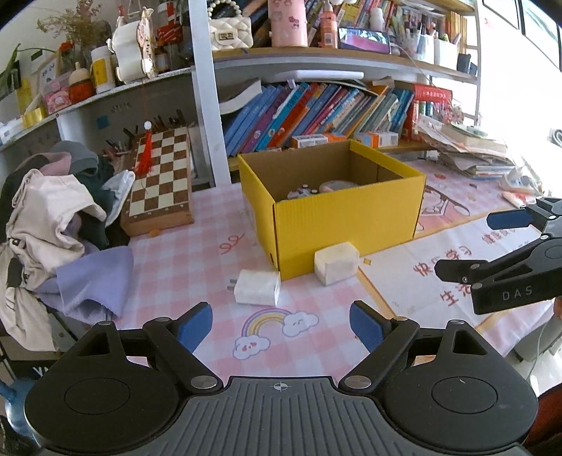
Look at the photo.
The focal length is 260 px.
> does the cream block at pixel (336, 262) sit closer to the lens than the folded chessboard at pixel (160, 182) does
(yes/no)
yes
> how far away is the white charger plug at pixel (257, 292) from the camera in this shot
0.307 m
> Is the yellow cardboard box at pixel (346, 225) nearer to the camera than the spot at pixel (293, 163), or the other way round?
the yellow cardboard box at pixel (346, 225)
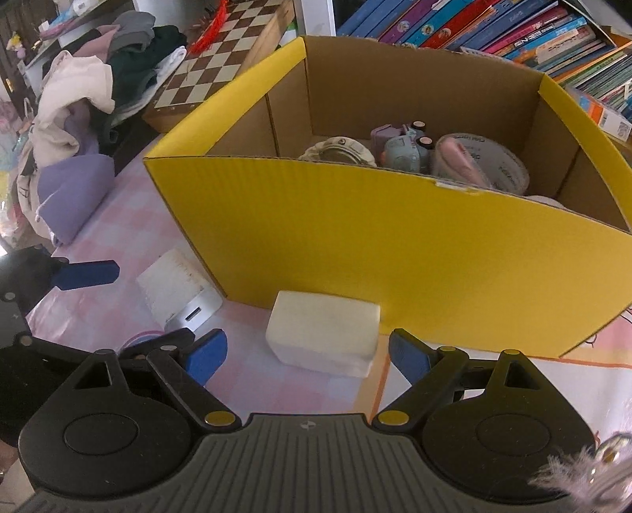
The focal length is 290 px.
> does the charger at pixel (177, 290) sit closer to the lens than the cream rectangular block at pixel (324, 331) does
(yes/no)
no
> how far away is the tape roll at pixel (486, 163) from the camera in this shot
0.204 m
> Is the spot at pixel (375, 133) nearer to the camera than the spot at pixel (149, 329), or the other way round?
the spot at pixel (149, 329)
